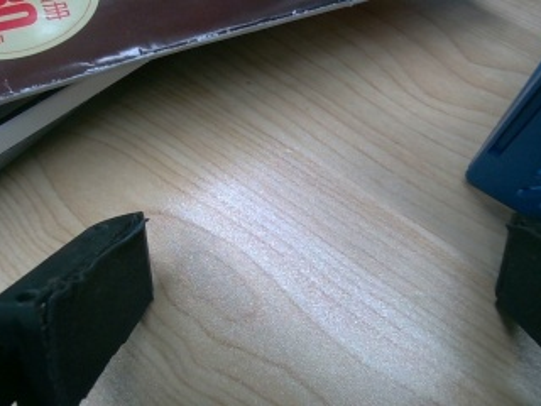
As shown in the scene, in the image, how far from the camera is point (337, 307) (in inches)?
3.77

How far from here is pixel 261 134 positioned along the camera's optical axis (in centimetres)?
12.2

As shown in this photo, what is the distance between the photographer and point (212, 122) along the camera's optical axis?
4.92 inches

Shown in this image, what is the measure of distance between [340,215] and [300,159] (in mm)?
23

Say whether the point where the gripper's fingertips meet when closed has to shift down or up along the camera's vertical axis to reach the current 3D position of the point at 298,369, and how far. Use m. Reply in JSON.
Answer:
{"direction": "down", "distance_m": 0.034}

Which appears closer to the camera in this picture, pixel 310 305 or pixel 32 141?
pixel 310 305

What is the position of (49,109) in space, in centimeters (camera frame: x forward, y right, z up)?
(10.6, -6.2, 2.7)

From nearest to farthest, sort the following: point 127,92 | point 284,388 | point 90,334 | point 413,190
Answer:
1. point 90,334
2. point 284,388
3. point 413,190
4. point 127,92

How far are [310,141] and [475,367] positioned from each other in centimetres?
7.8

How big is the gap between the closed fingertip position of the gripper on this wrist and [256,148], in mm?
32

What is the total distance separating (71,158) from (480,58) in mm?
148

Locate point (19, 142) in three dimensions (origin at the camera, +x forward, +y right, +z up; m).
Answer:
(0.118, -0.078, 0.019)

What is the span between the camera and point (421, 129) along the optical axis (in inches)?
4.69

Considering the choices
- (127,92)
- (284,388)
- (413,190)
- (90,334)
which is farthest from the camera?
(127,92)

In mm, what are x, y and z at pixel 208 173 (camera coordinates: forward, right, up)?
(116, -19, 9)

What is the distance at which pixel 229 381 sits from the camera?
90mm

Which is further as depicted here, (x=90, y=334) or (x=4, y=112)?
(x=4, y=112)

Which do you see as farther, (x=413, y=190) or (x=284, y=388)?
(x=413, y=190)

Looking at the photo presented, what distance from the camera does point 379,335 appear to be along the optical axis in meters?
0.092

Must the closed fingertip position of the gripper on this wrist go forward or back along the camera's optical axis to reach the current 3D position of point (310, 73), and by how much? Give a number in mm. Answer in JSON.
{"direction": "forward", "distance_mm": 21}

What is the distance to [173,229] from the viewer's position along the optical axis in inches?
4.27

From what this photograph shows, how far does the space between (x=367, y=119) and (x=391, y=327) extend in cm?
6.7

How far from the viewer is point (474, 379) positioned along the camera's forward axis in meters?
0.086

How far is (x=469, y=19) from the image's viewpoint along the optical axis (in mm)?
141

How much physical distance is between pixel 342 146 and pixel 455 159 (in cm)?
3.6

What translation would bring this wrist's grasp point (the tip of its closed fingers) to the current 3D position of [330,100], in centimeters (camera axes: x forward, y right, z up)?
(1.5, 0.6, 4.2)

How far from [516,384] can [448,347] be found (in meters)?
0.017
